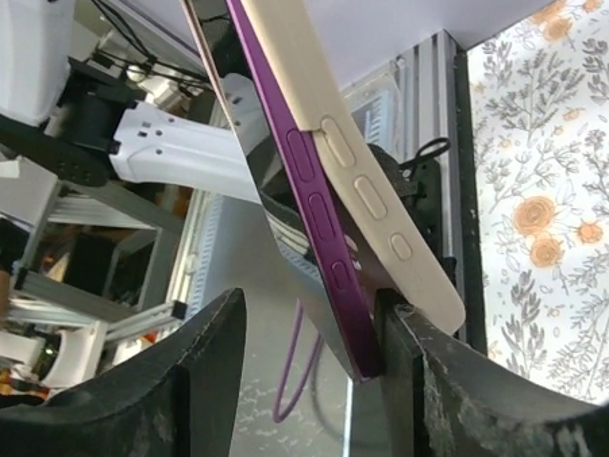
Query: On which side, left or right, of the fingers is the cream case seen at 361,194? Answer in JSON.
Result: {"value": "right"}
